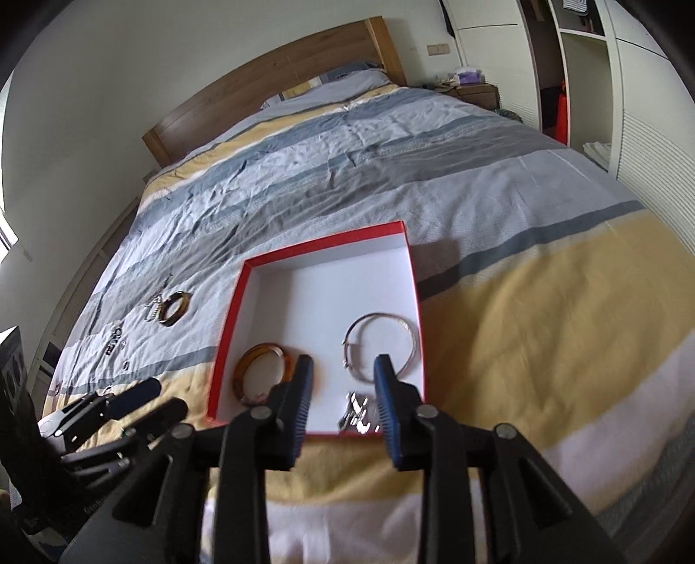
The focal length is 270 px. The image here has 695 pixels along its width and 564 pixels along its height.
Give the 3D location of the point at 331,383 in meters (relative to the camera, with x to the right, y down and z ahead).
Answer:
(-0.011, 0.083, 0.234)

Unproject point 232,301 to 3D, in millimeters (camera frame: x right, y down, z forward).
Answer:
(-130, 11, 292)

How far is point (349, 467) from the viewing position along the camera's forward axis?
0.576ft

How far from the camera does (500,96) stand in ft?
3.511

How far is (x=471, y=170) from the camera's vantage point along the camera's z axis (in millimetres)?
351

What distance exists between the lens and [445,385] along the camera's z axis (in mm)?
188

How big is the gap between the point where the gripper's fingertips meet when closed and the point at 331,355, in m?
0.124

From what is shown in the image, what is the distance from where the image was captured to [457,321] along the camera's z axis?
8.51 inches

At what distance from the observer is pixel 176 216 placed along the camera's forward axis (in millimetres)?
797

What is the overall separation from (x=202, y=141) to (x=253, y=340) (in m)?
1.817

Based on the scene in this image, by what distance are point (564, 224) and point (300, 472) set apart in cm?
36.9

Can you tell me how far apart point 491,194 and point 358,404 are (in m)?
0.303

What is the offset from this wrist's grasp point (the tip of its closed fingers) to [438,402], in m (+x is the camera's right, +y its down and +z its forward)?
(0.071, 0.047, 0.053)

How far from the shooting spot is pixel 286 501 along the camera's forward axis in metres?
0.163

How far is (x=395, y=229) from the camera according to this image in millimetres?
276

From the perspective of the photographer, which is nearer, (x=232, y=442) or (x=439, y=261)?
(x=232, y=442)

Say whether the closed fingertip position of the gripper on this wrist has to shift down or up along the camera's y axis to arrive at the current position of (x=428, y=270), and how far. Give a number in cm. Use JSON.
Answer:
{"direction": "up", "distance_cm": 5.9}

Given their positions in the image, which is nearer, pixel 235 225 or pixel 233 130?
pixel 235 225

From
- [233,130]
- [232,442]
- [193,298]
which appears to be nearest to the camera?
[232,442]

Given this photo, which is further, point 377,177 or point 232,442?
point 377,177

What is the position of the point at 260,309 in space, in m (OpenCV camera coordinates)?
(-0.103, 0.022, 0.319)

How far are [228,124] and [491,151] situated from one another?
5.541ft

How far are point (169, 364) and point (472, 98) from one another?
1.790 meters

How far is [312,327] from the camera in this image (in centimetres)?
27.7

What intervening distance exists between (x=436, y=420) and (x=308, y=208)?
420mm

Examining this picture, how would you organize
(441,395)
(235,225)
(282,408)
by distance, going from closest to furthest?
(282,408)
(441,395)
(235,225)

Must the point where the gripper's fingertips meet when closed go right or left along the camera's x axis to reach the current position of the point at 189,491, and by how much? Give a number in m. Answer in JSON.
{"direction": "left", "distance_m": 0.041}
